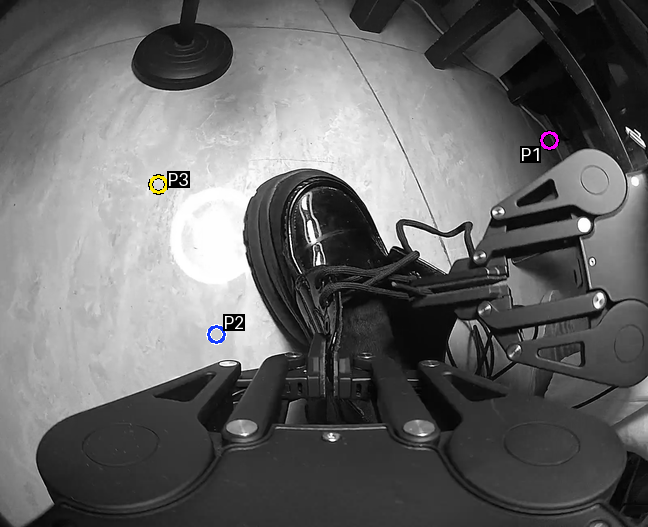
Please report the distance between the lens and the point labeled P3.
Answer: 21.1 centimeters
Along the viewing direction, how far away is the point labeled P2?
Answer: 21.0 centimeters
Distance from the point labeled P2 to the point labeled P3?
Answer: 13.0 centimeters
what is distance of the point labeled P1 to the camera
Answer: 65.8 centimeters
